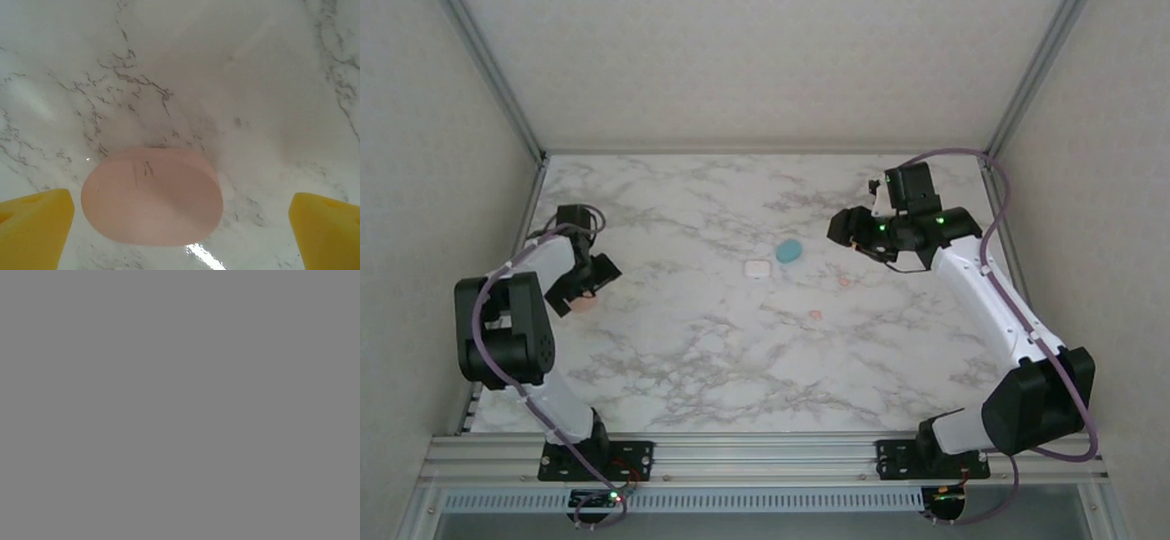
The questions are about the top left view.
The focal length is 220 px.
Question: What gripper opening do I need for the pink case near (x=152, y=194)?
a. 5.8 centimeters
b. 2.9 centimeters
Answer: a.

